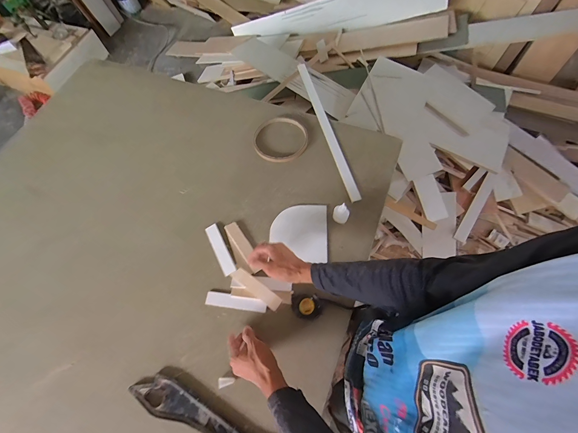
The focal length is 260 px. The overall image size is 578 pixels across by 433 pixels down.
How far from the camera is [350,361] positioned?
0.517 meters

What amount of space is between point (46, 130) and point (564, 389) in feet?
4.115

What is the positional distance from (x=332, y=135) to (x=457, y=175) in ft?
2.720

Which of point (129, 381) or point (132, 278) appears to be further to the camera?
point (132, 278)

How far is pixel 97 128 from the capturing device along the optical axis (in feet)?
2.730

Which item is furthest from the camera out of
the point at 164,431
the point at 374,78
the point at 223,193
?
the point at 374,78

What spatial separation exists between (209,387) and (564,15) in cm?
186.6

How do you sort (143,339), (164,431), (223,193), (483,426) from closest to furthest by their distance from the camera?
(483,426), (164,431), (143,339), (223,193)

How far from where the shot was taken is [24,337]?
2.040 ft

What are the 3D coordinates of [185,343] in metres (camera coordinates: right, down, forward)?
(-0.238, 0.294, 0.608)

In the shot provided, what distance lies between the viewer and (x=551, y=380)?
194 millimetres

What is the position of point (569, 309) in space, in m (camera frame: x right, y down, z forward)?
(0.217, 0.072, 0.204)

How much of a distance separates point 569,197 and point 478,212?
1.298ft

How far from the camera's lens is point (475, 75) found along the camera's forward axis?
1.471 metres

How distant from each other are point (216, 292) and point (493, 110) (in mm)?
1514

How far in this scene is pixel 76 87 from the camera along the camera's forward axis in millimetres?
928

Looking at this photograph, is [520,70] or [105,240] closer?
[105,240]

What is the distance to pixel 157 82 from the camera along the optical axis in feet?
2.827

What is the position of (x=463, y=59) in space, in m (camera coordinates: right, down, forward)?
(1.018, -0.917, 1.534)

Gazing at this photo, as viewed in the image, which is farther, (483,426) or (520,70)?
(520,70)

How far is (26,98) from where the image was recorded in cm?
186.9

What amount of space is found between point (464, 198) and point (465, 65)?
85.5cm

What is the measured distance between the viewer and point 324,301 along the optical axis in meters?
0.619
